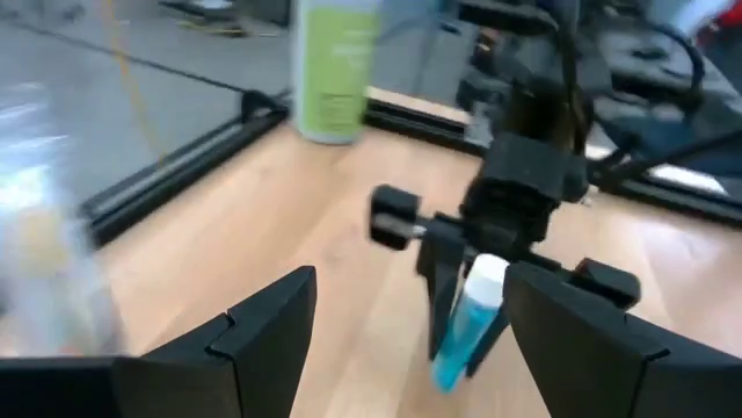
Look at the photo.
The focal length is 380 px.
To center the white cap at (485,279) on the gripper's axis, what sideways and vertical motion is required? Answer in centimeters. 4.9 cm right; 4.6 cm down
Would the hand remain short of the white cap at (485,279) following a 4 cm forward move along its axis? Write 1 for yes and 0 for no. 1
